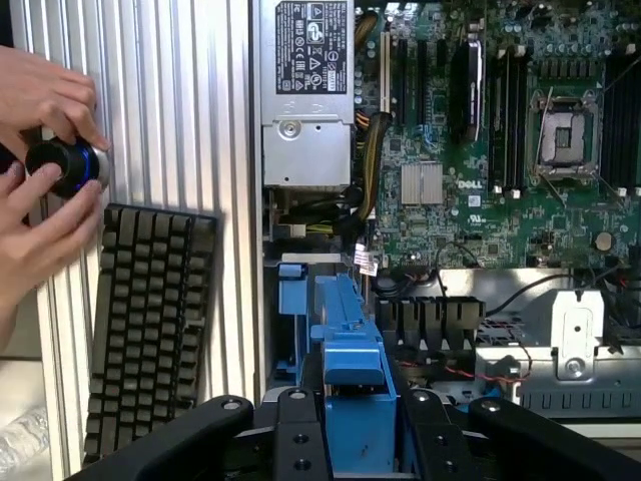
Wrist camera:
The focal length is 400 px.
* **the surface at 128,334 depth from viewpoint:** 43.5 cm
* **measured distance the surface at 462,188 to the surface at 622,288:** 21.5 cm
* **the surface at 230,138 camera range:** 45.1 cm
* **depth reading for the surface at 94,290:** 46.5 cm
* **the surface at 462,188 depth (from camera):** 43.3 cm
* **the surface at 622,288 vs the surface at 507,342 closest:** the surface at 507,342
